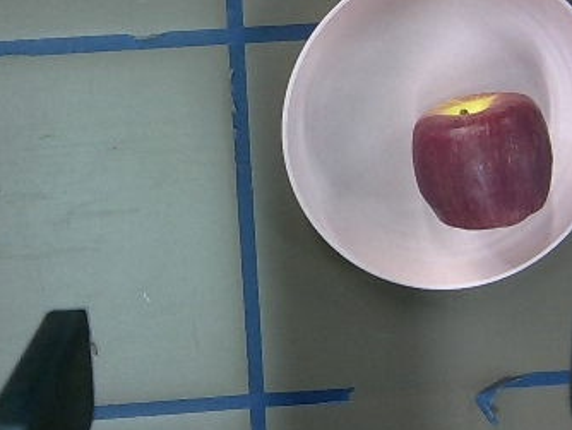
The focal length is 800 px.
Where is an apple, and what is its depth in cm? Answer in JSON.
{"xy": [482, 160], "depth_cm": 41.9}
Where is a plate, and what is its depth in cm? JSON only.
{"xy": [345, 170], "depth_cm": 49.0}
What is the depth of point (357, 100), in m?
0.48
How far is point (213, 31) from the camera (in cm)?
47.9
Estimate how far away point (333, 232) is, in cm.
47.9
